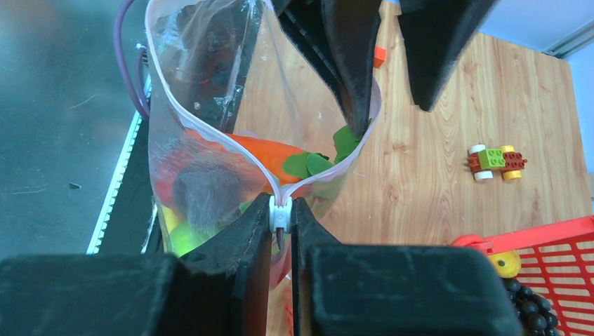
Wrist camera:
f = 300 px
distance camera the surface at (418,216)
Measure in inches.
Somewhere near 19.6 inches.
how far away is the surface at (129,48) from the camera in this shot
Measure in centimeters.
Estimated at 45.9 centimeters.
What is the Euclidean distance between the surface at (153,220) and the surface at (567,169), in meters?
Just about 0.766 meters.
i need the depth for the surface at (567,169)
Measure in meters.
Looks like 0.604 meters.
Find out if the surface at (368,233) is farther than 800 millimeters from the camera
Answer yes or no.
no
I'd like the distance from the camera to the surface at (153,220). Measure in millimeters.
Around 401 millimeters.
